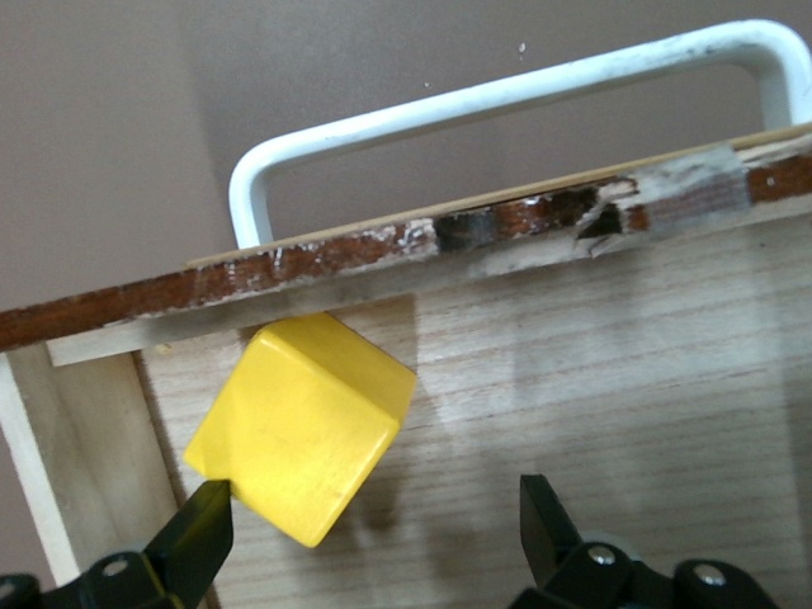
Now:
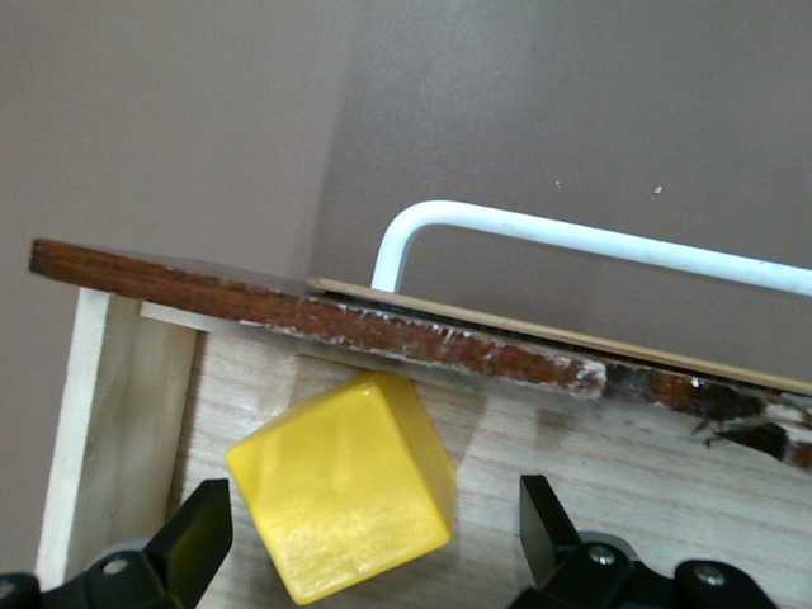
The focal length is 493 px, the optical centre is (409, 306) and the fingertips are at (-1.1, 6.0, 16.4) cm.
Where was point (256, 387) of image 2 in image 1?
[208, 388]
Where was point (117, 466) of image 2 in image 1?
[102, 505]
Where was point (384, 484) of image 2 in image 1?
[317, 411]
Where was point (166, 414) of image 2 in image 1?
[137, 444]
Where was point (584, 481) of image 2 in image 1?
[527, 341]
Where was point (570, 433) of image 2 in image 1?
[496, 304]
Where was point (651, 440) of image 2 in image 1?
[568, 278]
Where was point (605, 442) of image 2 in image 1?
[531, 298]
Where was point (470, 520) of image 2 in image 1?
[444, 421]
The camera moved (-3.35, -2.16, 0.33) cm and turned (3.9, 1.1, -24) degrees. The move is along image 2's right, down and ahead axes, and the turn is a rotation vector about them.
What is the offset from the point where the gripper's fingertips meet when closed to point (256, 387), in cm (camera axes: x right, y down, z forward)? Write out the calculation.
Same point in image 1: (208, 388)
Lens distortion: small
Without the rotation = (208, 388) rotated by (-3.9, -1.1, 24) degrees = (172, 330)
Shift in x = 172 - 256 = -84 px
Pixels from centre = 172 - 409 = -237 px
Depth = (focal length * move right - pixels from centre * move ahead) / shift = (493 * (-3.35) - (-237) * 0.33) / (-84) = (-1651.55 - (-78.21)) / (-84) = -1573.34 / (-84) = 18.7 cm
Right of the camera = (x - centre x) * depth / focal length = (256 - 409) * 18.7 / 493 = -5.8 cm
Down from the camera = (y - centre y) * depth / focal length = (387 - 306) * 18.7 / 493 = 3.1 cm
From the fingertips = (right, down, depth) - fingertips = (-5.8, 3.1, 18.7) - (-1.1, 6.0, 16.4) = (-4.7, -2.9, 2.3) cm
Between the fingers? no
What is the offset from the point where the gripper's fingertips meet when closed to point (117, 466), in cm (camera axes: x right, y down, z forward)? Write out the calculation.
Same point in image 1: (102, 505)
Lens distortion: small
Without the rotation = (102, 505) rotated by (-3.9, -1.1, 24) degrees = (19, 396)
Shift in x = 19 - 117 = -98 px
Pixels from centre = 19 - 409 = -390 px
Depth = (focal length * move right - pixels from centre * move ahead) / shift = (493 * (-3.35) - (-390) * 0.33) / (-98) = (-1651.55 - (-128.7)) / (-98) = -1522.85 / (-98) = 15.5 cm
Right of the camera = (x - centre x) * depth / focal length = (117 - 409) * 15.5 / 493 = -9.2 cm
Down from the camera = (y - centre y) * depth / focal length = (466 - 306) * 15.5 / 493 = 5.0 cm
From the fingertips = (right, down, depth) - fingertips = (-9.2, 5.0, 15.5) - (-1.1, 6.0, 16.4) = (-8.1, -1.0, -0.9) cm
Between the fingers? no
